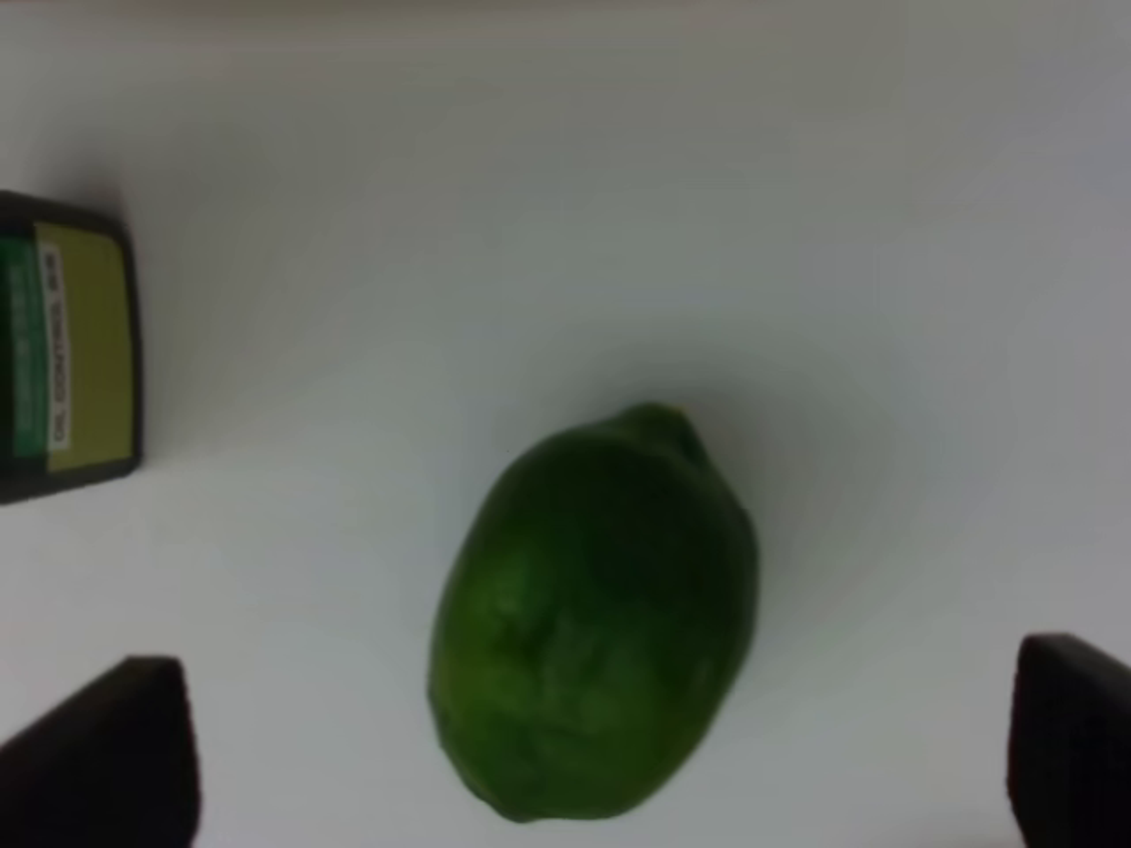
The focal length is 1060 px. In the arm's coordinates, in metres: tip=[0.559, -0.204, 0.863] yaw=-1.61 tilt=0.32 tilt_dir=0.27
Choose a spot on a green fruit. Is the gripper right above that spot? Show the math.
Green fruit: pixel (594, 613)
Spot straight below the gripper: (628, 553)
Error right in the picture: about -0.006 m
Error up in the picture: about -0.011 m
Picture right, in the arm's axes = (cos(yaw), sin(yaw)) = (cos(-1.61), sin(-1.61)) = (-0.039, -0.999)
Picture up, in the arm's axes = (-sin(yaw), cos(yaw)) = (0.999, -0.039)
Move = error right * picture right + error up * picture up = -0.006 * (-0.039, -0.999) + (-0.011) * (0.999, -0.039) = (-0.011, 0.006) m
Target = tip + move = (0.559, -0.204) + (-0.011, 0.006) = (0.548, -0.198) m
Length of the move = sqrt((-0.011)^2 + 0.006^2) = 0.013 m
Lined up (within 0.02 m)? 0.013 < 0.02, so yes
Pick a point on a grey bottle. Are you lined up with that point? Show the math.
Grey bottle: pixel (60, 348)
Spot straight below the gripper: (628, 553)
Error right in the picture: about -0.123 m
Error up in the picture: about 0.039 m
Picture right, in the arm's axes = (cos(yaw), sin(yaw)) = (cos(-1.61), sin(-1.61)) = (-0.039, -0.999)
Picture up, in the arm's axes = (-sin(yaw), cos(yaw)) = (0.999, -0.039)
Move = error right * picture right + error up * picture up = -0.123 * (-0.039, -0.999) + 0.039 * (0.999, -0.039) = (0.044, 0.121) m
Target = tip + move = (0.559, -0.204) + (0.044, 0.121) = (0.603, -0.083) m
Length of the move = sqrt(0.044^2 + 0.121^2) = 0.129 m
Lined up (within 0.02 m)? 0.129 >= 0.02, so no
